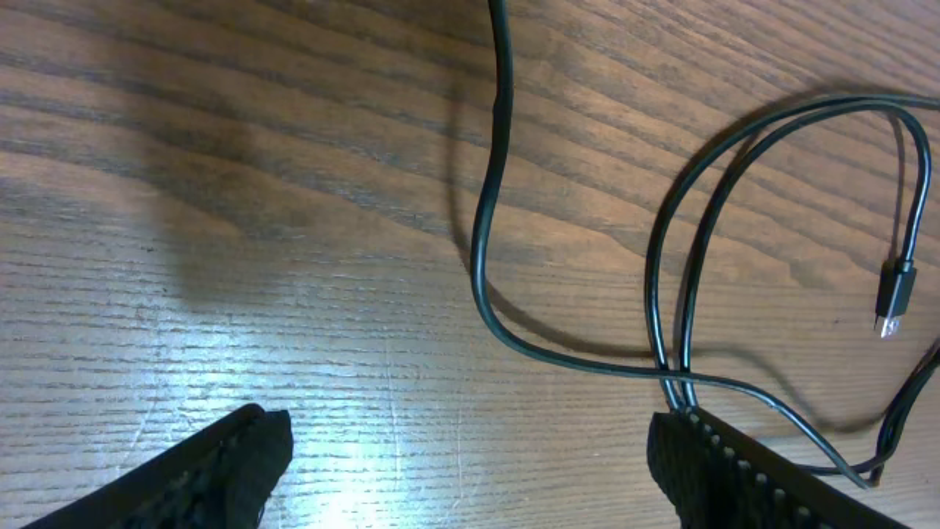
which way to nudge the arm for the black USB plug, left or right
For the black USB plug, it's right.
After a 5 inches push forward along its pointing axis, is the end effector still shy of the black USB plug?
yep
